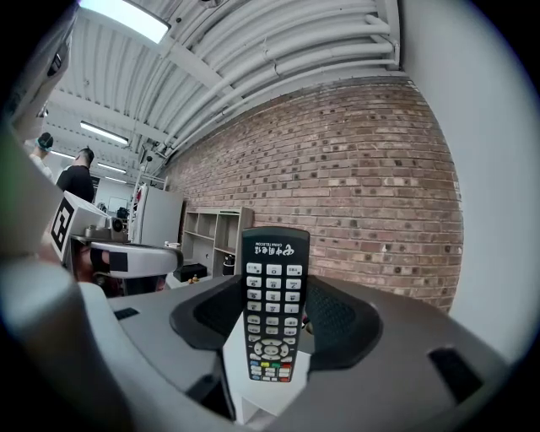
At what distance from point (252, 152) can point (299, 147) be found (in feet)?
1.509

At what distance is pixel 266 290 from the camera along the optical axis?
0.298 ft

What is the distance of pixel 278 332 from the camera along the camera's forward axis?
3.43 inches

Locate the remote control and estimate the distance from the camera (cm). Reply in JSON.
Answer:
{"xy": [274, 287], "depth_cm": 9.0}

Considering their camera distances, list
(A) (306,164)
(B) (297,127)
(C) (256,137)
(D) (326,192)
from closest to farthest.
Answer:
(D) (326,192) < (A) (306,164) < (B) (297,127) < (C) (256,137)

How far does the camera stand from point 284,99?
103.1cm

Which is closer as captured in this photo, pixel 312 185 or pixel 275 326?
pixel 275 326

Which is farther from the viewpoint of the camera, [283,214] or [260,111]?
[260,111]

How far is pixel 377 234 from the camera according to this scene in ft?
1.845

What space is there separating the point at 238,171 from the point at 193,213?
676 mm

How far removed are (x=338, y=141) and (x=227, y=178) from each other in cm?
103.5

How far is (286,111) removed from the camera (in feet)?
3.249

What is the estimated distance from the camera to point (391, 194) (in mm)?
543

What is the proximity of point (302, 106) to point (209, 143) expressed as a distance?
4.522ft

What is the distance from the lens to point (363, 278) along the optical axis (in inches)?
22.18

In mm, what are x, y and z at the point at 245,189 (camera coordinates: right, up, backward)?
(-238, 223, -1077)

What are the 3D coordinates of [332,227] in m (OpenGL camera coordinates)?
(0.336, -0.068, -0.691)

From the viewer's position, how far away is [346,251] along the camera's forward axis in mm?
634
